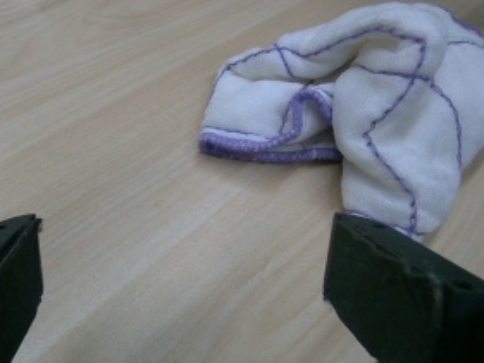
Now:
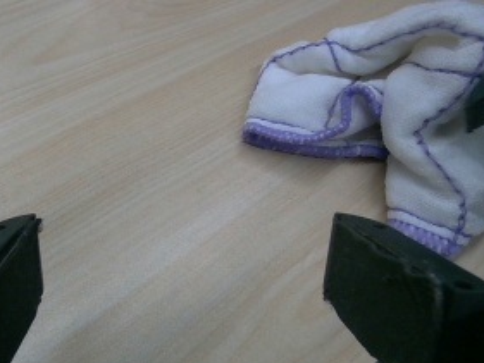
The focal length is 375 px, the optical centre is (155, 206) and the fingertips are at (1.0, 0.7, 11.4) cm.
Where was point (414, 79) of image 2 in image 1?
[361, 82]
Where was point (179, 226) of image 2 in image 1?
[138, 241]
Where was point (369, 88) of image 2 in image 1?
[318, 92]
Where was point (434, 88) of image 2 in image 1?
[379, 90]
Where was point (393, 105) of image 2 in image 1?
[342, 108]
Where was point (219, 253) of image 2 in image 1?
[178, 268]
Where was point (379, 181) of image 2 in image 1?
[336, 183]
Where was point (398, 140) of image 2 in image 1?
[349, 142]
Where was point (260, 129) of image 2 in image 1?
[215, 139]
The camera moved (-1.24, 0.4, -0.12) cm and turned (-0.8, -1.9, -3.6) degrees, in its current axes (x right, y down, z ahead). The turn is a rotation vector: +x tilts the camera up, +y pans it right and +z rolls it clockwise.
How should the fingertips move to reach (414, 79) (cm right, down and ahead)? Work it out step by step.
In image 1: (361, 82)
Lens distortion: small
Corrected for the turn = (361, 82) rotated by (0.8, 1.9, 3.6) degrees = (386, 88)
Disparity in x = 386 - 414 = -28 px
Pixels from centre = 386 - 155 = 231 px
Depth = (focal length * move right - pixels from centre * move ahead) / disparity = (375 * (-1.24) - 231 * (-0.12)) / (-28) = (-465 - (-27.72)) / (-28) = -437.28 / (-28) = 15.6 cm
Right of the camera = (x - centre x) * depth / focal length = (414 - 155) * 15.6 / 375 = 10.8 cm
Down from the camera = (y - centre y) * depth / focal length = (79 - 206) * 15.6 / 375 = -5.3 cm
Offset = (right, down, depth) - fingertips = (10.8, -5.3, 15.6) - (1.0, 0.7, 11.4) = (9.8, -6.0, 4.2) cm
Between the fingers? no
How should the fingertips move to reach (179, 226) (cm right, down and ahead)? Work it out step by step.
In image 1: (138, 241)
Lens distortion: small
Corrected for the turn = (138, 241) rotated by (0.8, 1.9, 3.6) degrees = (148, 235)
Disparity in x = 148 - 179 = -31 px
Pixels from centre = 148 - 155 = -7 px
Depth = (focal length * move right - pixels from centre * move ahead) / disparity = (375 * (-1.24) - (-7) * (-0.12)) / (-31) = (-465 - 0.84) / (-31) = -465.84 / (-31) = 15.0 cm
Right of the camera = (x - centre x) * depth / focal length = (179 - 155) * 15.0 / 375 = 1.0 cm
Down from the camera = (y - centre y) * depth / focal length = (226 - 206) * 15.0 / 375 = 0.8 cm
Offset = (right, down, depth) - fingertips = (1.0, 0.8, 15.0) - (1.0, 0.7, 11.4) = (0.0, 0.1, 3.6) cm
Between the fingers? no
